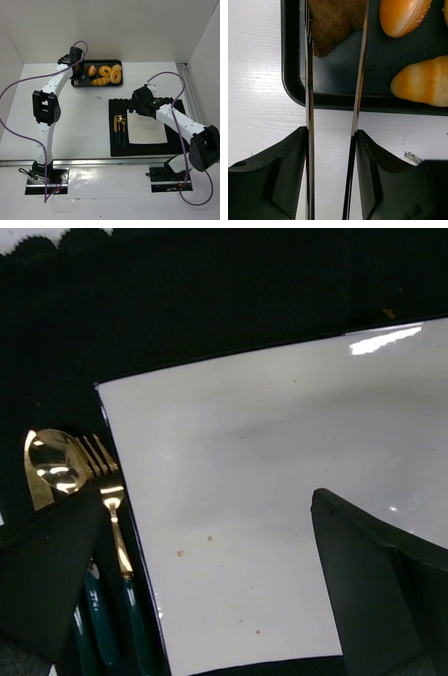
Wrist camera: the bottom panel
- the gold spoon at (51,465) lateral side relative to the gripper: left
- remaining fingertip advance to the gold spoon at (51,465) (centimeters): 6.1
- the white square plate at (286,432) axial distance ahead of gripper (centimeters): 7.2
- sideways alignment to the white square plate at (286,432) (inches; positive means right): 1.8
